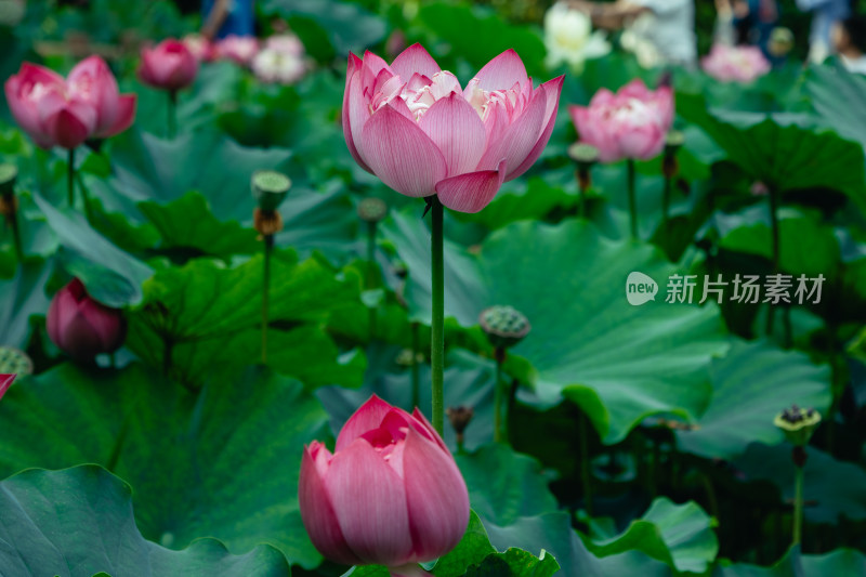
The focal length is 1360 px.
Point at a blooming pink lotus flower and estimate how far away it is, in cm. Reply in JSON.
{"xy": [446, 125], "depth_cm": 107.3}
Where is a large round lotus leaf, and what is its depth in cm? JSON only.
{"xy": [578, 318], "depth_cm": 178.9}
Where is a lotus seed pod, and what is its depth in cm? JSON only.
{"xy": [503, 326], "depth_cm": 146.5}
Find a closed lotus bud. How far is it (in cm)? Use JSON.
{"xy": [382, 493], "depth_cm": 97.9}
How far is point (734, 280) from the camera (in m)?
1.92
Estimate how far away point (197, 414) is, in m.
1.46
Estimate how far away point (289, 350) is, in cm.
165.7
